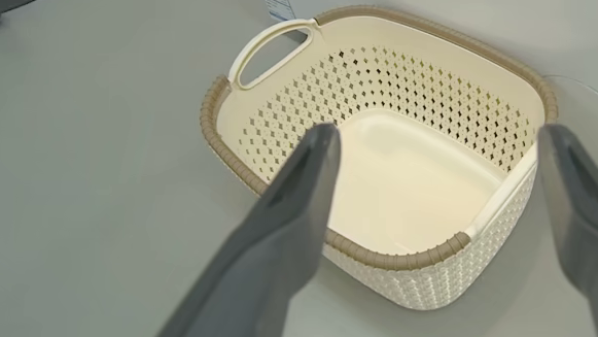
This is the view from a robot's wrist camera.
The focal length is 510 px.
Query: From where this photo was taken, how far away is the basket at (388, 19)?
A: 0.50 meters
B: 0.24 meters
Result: A
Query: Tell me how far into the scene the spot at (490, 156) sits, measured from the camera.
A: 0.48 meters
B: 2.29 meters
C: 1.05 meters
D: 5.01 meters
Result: A
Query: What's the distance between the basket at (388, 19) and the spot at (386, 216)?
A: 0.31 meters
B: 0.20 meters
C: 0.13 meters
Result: B
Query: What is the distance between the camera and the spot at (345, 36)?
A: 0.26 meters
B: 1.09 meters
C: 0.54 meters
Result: C
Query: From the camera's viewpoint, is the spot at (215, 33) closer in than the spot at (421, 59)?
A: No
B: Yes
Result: A
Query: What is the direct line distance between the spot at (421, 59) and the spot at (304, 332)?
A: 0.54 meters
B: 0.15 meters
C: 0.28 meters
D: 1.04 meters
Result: C
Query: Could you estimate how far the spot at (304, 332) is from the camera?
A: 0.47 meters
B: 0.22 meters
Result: A
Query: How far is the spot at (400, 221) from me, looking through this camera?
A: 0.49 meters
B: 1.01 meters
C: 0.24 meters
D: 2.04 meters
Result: A
